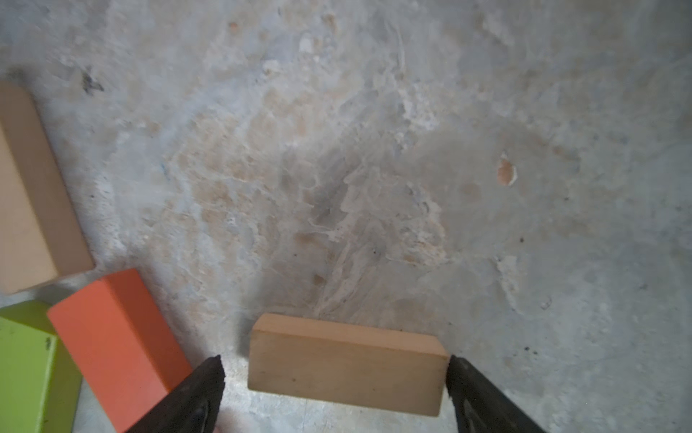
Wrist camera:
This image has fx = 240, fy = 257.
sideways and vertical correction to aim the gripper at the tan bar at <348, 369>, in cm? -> 0.7 right; 0.3 up
